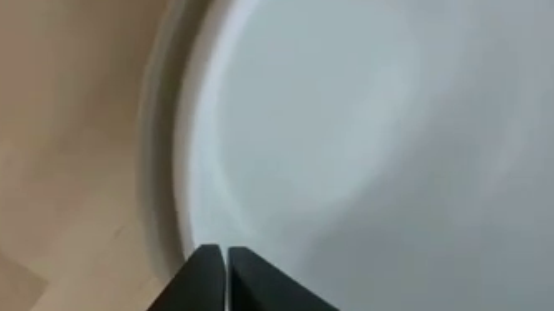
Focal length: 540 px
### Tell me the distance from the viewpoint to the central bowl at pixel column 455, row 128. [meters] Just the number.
0.193

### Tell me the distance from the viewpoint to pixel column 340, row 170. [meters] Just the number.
0.187

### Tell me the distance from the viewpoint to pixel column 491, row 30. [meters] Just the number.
0.187

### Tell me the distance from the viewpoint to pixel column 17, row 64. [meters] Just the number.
0.156

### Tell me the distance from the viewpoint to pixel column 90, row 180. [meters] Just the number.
0.173

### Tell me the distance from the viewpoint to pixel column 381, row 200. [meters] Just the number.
0.192

